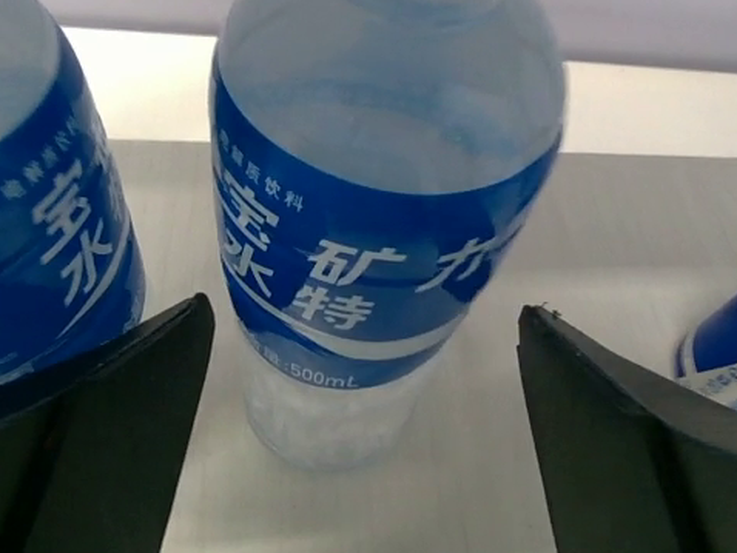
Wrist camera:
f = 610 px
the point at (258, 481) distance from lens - 21.7 centimeters
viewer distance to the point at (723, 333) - 22.4 centimeters
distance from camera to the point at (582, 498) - 10.2 centimeters
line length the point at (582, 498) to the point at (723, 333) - 15.7 centimeters
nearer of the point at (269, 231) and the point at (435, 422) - the point at (269, 231)
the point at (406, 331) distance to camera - 11.5 centimeters
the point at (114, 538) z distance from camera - 10.3 centimeters
